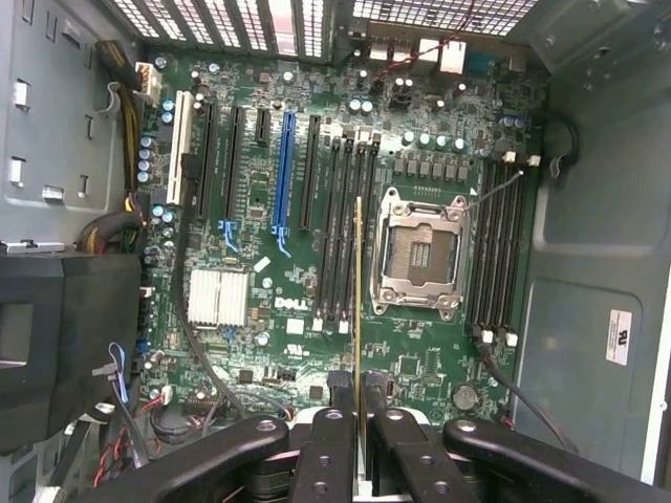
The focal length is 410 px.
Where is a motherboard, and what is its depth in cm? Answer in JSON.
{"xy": [308, 152], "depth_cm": 32.9}
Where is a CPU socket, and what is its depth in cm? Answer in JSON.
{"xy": [417, 264], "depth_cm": 33.7}
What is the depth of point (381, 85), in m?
0.32
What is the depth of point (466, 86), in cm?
33.5
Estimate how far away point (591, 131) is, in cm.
28.4
